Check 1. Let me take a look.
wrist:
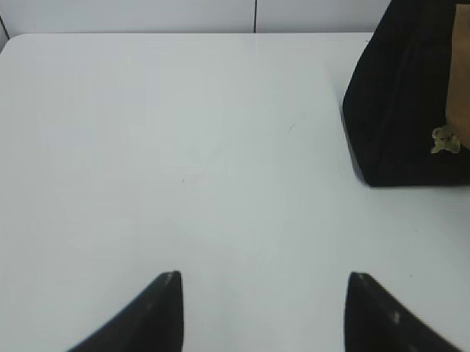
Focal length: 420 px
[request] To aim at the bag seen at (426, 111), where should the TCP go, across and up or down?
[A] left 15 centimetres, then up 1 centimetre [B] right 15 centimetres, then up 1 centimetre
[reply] [B] right 15 centimetres, then up 1 centimetre
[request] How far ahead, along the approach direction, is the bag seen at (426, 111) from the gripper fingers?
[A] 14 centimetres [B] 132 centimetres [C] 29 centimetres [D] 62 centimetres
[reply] [C] 29 centimetres
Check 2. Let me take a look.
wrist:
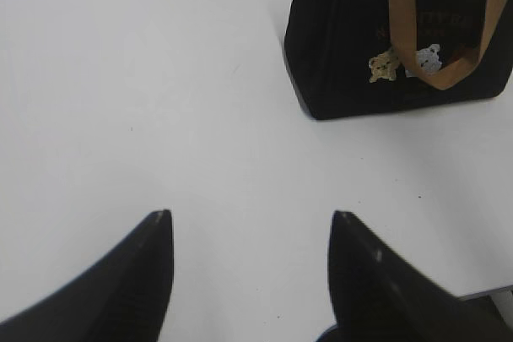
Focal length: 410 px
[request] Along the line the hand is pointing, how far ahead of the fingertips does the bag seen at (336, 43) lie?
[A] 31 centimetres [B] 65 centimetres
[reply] [A] 31 centimetres
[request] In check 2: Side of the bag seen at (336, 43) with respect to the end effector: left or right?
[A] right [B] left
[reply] [A] right
